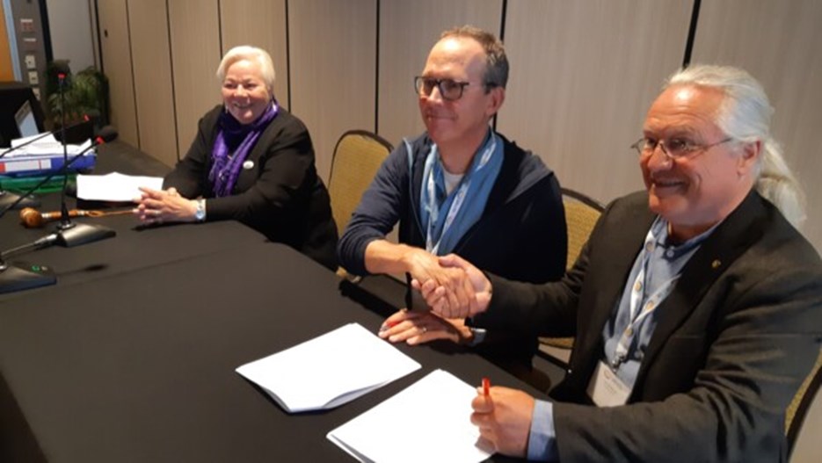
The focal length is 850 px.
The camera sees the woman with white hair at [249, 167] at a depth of 2376 millimeters.
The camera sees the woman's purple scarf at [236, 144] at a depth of 2459 millimeters.
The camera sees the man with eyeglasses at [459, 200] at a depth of 1814 millimeters.
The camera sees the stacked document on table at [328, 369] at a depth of 1426 millimeters.
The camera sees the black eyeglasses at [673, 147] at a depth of 1357 millimeters.
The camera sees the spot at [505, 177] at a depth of 1804 millimeters.
